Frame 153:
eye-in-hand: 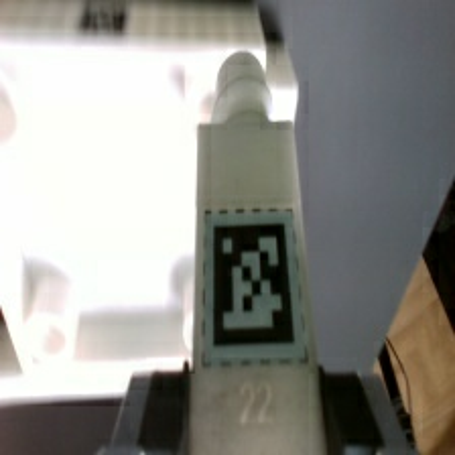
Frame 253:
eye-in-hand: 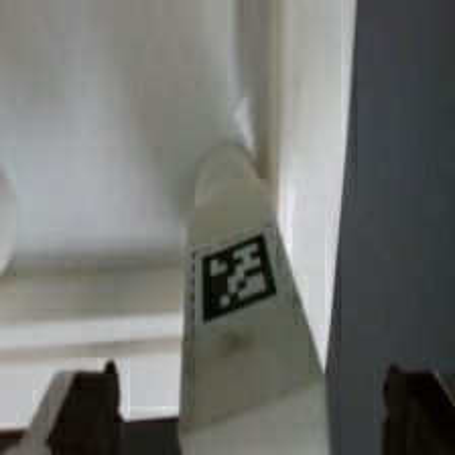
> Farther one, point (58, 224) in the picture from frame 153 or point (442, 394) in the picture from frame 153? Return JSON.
{"estimate": "point (442, 394) in the picture from frame 153"}
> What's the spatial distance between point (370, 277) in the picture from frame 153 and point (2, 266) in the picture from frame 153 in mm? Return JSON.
{"estimate_mm": 297}
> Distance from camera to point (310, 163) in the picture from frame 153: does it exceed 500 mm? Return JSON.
{"estimate": false}
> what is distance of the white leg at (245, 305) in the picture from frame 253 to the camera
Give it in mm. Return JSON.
{"estimate_mm": 84}
